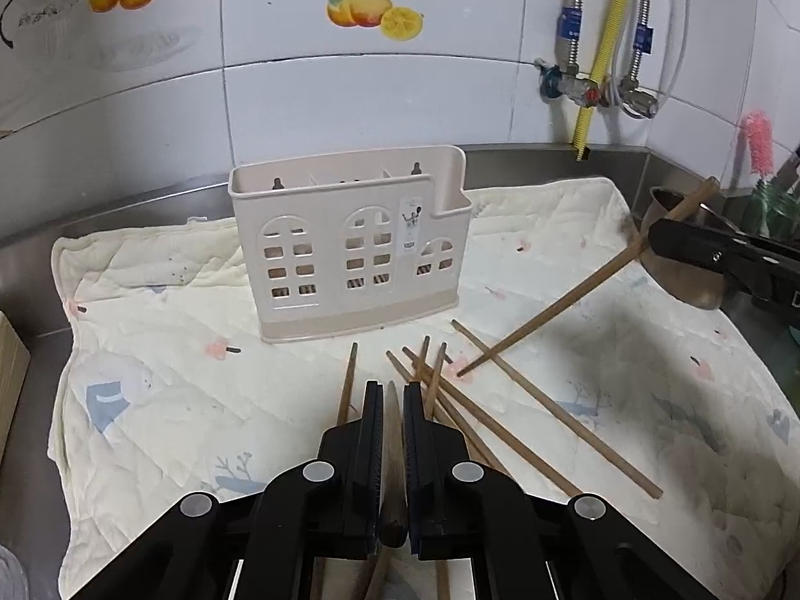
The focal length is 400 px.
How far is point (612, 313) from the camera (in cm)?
38.4
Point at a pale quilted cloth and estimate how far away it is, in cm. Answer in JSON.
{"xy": [164, 413], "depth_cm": 26.4}
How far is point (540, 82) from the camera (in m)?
0.42
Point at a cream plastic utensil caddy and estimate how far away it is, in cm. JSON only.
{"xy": [352, 239], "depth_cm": 29.4}
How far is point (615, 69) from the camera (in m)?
0.42
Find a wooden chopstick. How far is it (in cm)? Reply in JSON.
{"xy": [510, 370], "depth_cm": 31.7}
